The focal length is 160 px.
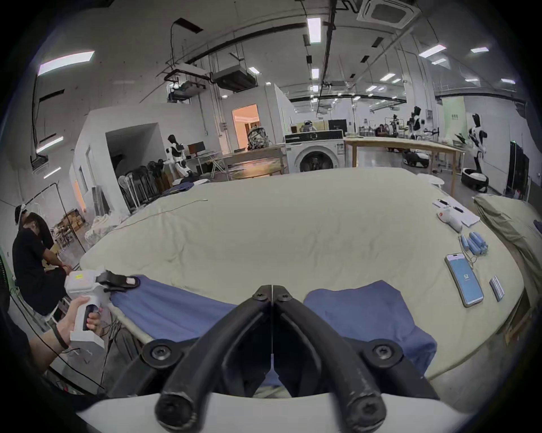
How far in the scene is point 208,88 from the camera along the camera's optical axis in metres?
4.712

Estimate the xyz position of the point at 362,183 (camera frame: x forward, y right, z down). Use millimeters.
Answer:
(743, 476, -175)

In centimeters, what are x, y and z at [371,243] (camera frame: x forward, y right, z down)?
(36.9, 26.5, 7.1)

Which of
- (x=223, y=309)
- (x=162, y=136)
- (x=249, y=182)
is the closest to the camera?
(x=223, y=309)

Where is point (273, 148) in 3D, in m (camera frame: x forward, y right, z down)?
(1.633, 0.025, -0.739)

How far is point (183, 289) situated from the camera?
1.109ft

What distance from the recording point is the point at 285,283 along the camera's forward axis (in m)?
0.321

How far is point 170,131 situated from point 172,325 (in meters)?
6.063

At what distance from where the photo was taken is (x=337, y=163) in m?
1.485

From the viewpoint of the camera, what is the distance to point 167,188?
171.88 inches

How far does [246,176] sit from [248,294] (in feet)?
6.015

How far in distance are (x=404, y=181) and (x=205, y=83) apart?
707.8 centimetres

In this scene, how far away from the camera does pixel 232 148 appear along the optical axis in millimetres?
6401

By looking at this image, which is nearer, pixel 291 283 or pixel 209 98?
pixel 291 283

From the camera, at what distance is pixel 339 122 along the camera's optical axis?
6615mm

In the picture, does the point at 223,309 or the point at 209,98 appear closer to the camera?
the point at 223,309

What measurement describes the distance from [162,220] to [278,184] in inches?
27.18

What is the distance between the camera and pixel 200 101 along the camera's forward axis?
5.020 m

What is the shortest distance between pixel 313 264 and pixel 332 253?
0.061 meters

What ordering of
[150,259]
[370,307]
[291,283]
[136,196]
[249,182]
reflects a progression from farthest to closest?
[136,196]
[249,182]
[150,259]
[291,283]
[370,307]

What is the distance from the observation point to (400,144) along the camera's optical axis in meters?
1.174

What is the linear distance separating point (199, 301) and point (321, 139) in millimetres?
1584

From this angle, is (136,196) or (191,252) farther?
(136,196)
